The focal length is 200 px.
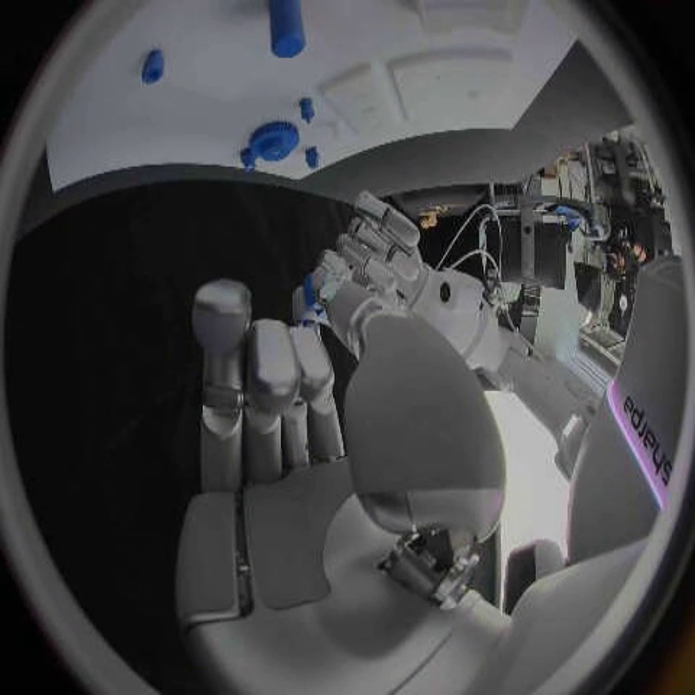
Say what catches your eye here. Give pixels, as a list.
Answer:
- black table (118, 332)

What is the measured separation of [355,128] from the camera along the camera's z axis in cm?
19.3

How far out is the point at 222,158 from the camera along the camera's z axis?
0.589ft

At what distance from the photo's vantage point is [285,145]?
0.188 metres

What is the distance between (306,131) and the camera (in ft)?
0.615

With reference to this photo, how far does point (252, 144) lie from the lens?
0.559 feet
